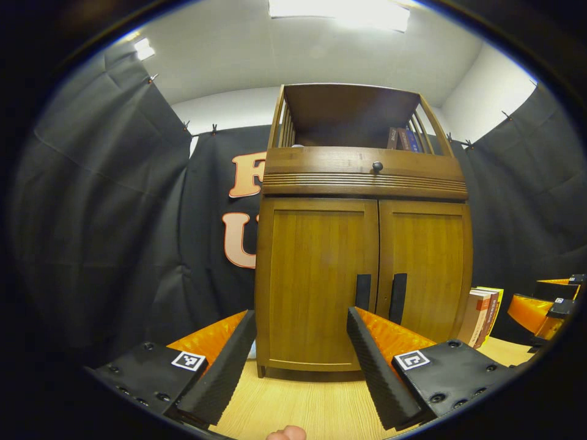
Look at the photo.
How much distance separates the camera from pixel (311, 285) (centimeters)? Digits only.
43.3
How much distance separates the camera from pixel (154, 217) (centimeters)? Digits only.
83.9
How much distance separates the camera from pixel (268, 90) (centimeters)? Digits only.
186.3
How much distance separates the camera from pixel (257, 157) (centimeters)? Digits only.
107.1
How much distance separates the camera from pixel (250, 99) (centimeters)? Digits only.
185.8
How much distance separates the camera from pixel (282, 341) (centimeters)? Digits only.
41.1
